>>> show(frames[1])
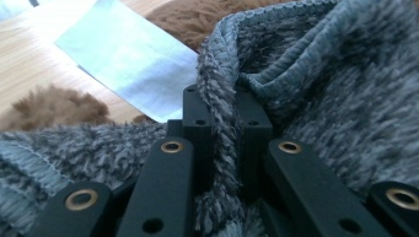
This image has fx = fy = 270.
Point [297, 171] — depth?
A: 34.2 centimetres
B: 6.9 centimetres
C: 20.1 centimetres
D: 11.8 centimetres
B
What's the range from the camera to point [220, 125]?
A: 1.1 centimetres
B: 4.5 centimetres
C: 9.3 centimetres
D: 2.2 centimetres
C
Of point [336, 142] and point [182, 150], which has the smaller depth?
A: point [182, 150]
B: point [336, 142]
A
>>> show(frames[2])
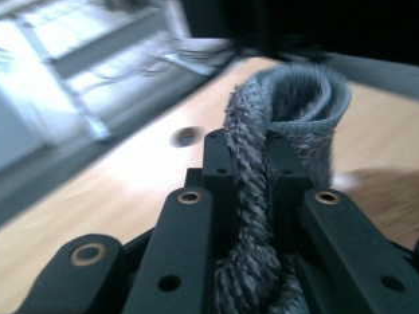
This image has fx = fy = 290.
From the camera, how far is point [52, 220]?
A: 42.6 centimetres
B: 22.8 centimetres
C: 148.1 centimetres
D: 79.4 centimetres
A
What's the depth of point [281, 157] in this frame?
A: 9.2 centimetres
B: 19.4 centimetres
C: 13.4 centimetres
A
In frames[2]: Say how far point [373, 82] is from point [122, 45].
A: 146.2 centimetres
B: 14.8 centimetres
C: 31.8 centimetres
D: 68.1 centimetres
A
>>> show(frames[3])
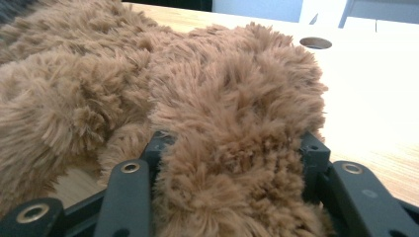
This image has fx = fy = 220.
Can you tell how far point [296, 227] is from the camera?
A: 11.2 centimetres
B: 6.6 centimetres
B
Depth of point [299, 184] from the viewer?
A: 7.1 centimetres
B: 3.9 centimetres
A
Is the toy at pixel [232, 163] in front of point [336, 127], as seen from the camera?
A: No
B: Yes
B
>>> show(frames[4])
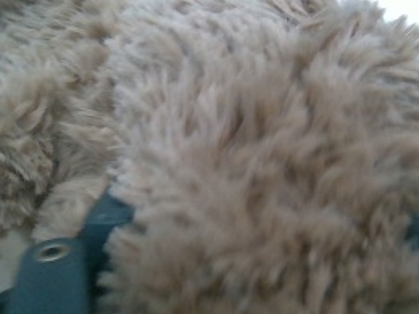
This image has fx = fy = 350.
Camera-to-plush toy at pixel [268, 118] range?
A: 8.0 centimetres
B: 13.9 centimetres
A
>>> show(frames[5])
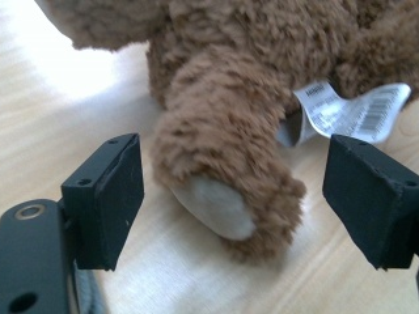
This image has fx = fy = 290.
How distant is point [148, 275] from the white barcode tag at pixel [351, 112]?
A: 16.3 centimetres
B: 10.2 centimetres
A
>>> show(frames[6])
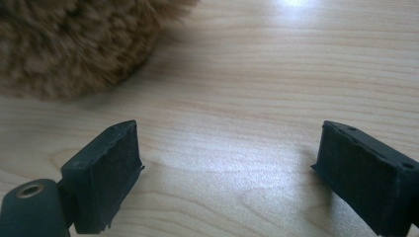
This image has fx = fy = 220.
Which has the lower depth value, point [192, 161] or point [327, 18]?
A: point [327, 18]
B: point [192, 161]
B
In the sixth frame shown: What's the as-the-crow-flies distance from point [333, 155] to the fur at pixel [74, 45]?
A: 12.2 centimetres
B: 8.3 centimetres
A
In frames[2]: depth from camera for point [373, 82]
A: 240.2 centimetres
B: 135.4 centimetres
B
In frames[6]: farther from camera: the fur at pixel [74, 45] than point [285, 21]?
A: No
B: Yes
A
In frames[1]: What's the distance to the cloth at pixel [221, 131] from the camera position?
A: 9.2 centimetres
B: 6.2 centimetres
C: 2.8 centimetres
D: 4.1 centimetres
A
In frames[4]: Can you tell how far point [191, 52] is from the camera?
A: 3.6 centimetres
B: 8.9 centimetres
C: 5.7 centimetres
B
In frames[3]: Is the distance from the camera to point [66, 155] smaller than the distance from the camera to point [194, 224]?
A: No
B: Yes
A
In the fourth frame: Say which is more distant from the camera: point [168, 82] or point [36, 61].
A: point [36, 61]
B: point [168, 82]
A
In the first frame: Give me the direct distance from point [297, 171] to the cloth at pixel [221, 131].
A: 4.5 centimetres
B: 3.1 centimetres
B
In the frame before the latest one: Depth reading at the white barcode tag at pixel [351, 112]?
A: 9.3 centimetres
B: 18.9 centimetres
B
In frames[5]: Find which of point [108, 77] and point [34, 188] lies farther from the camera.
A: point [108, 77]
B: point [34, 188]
A
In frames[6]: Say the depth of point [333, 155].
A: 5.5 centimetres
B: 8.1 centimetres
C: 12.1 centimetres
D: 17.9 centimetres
B
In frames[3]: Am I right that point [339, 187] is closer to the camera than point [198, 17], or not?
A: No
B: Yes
B
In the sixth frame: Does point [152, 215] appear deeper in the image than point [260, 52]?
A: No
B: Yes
A
